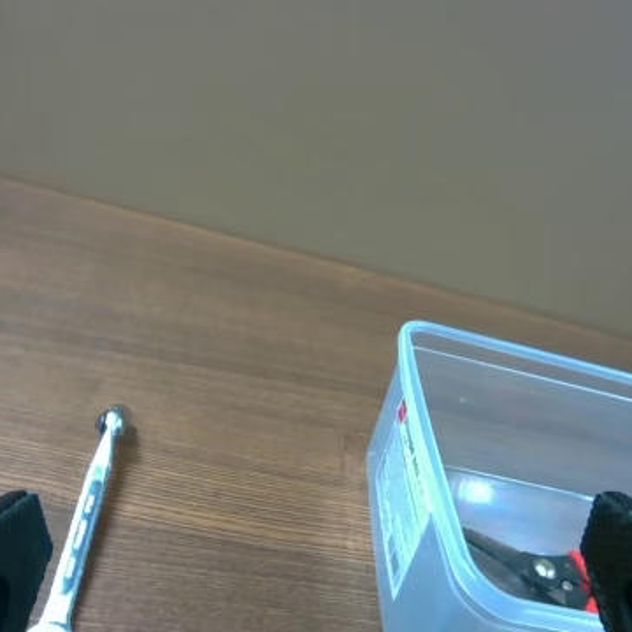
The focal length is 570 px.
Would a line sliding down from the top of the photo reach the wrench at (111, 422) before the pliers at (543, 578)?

yes

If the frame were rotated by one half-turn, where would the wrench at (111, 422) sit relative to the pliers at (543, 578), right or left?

right

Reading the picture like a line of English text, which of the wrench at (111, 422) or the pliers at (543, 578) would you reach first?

the wrench

